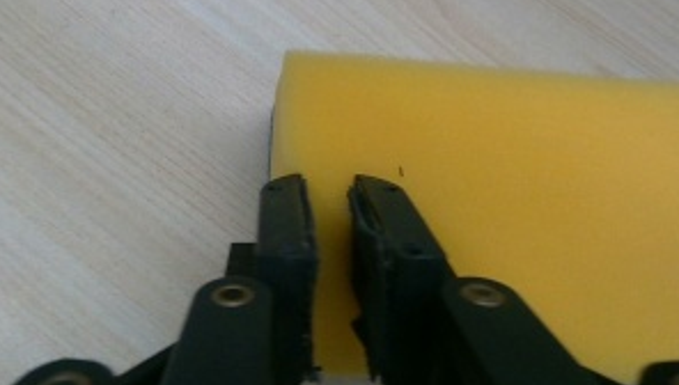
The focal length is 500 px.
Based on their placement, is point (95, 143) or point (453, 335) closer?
point (453, 335)

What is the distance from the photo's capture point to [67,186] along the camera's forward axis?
12.4 centimetres

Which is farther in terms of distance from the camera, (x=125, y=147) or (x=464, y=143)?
(x=125, y=147)

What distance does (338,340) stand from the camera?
91mm

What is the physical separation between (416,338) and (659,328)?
0.173 feet

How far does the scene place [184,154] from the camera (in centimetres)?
13.3

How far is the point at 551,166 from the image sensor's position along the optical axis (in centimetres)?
12.0

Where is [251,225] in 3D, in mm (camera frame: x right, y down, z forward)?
(-24, 9, 133)

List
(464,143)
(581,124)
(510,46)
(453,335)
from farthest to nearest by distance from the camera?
1. (510,46)
2. (581,124)
3. (464,143)
4. (453,335)

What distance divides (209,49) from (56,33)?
4.3 centimetres

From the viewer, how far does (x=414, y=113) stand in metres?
0.101

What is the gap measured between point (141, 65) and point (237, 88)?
28 millimetres

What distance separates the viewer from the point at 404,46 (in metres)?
0.155

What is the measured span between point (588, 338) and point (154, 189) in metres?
0.103

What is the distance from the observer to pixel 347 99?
0.103m

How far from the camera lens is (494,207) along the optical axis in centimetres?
9.7

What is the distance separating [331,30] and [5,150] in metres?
0.098

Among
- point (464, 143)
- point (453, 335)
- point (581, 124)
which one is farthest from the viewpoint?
point (581, 124)

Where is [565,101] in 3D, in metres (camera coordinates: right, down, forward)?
(0.052, -0.021, 0.123)

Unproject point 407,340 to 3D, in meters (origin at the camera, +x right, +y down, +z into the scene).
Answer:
(0.010, 0.022, 0.075)

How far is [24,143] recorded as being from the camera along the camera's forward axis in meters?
0.124

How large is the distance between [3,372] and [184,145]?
7.1 centimetres

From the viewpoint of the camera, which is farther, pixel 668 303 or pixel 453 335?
pixel 668 303
